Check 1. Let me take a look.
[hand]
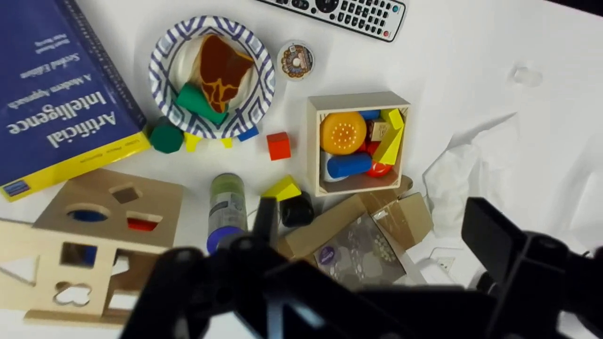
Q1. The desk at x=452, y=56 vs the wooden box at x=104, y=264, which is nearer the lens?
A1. The wooden box.

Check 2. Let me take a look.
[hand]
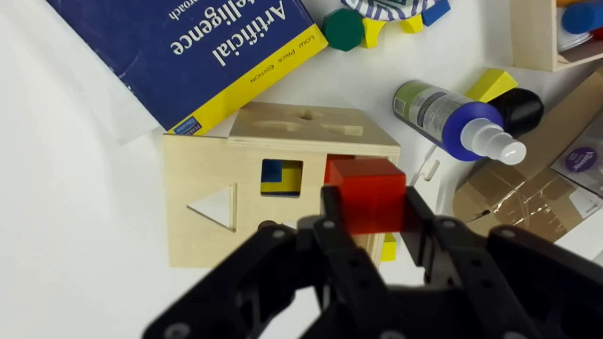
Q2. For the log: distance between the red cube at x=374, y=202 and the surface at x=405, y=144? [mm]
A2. 300 mm.

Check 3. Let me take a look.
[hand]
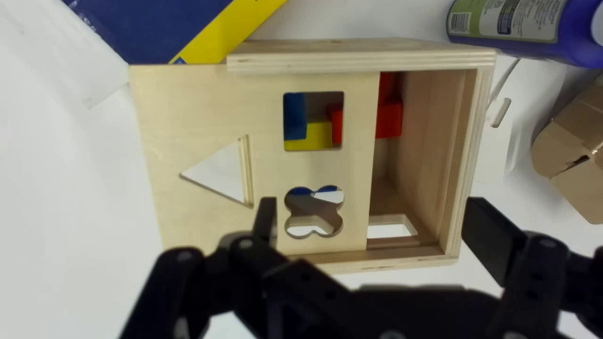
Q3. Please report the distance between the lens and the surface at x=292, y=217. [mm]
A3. 233 mm.

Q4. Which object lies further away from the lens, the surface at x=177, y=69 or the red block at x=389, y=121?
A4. The red block at x=389, y=121.

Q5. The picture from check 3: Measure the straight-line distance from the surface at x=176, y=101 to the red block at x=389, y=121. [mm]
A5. 180 mm.

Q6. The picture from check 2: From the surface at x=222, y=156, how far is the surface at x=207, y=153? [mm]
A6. 12 mm.

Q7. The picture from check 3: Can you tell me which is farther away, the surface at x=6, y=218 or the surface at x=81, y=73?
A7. The surface at x=6, y=218.

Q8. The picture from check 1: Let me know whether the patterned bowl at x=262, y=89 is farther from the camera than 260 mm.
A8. Yes.

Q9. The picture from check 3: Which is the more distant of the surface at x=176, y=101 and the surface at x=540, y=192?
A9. The surface at x=540, y=192.

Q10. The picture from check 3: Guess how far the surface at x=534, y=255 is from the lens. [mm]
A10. 105 mm.

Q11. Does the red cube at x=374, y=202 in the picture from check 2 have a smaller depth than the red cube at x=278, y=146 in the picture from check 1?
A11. Yes.

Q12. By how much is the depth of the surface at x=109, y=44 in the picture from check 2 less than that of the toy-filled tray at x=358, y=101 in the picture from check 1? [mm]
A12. 161 mm.

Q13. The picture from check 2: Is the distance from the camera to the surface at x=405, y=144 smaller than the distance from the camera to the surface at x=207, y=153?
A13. No.

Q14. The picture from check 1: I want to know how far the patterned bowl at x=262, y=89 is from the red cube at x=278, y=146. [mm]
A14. 85 mm.

